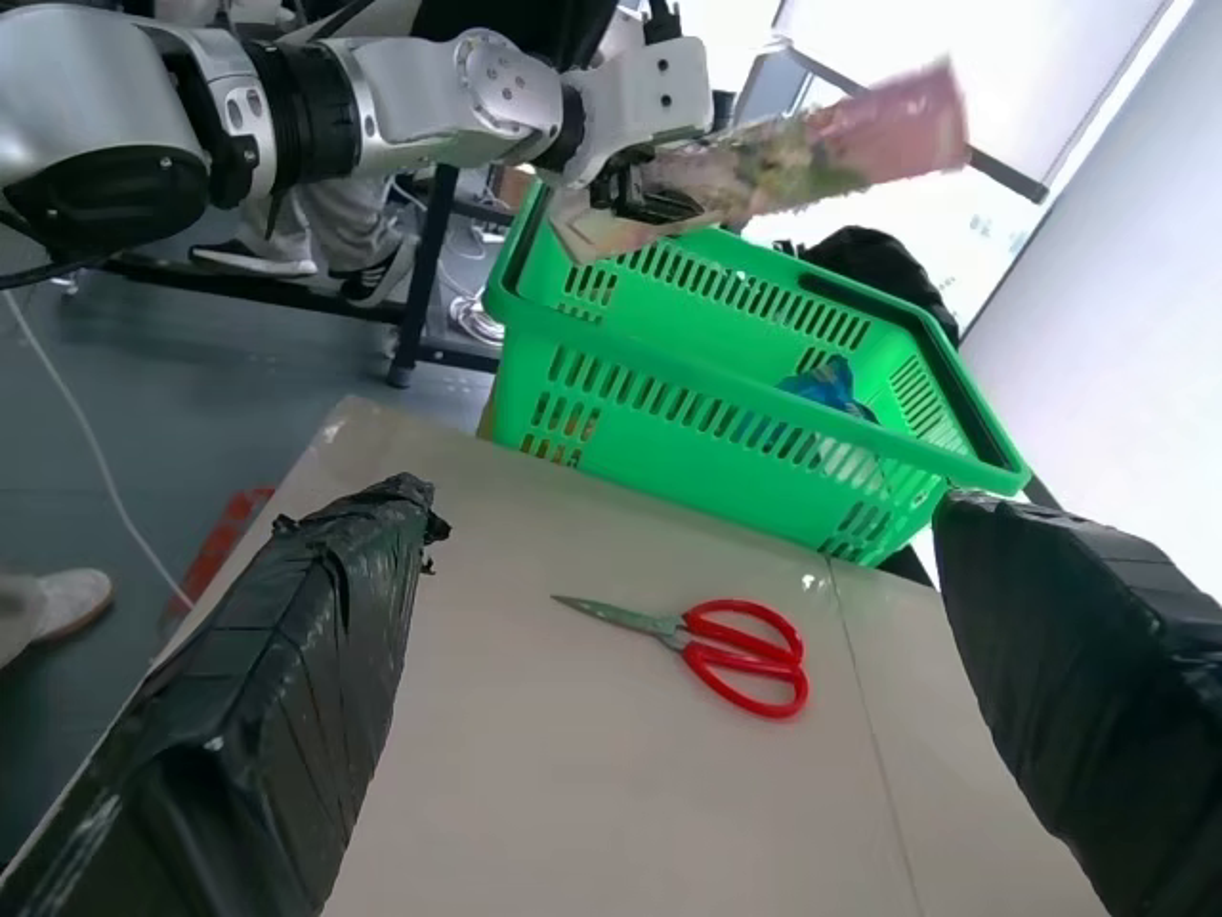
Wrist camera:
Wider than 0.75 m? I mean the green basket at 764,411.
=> No
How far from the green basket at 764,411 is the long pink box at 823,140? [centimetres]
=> 16.1 cm or so.
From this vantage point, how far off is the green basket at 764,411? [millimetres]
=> It's about 478 mm away.
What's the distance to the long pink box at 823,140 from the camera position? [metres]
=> Looks like 0.405 m.
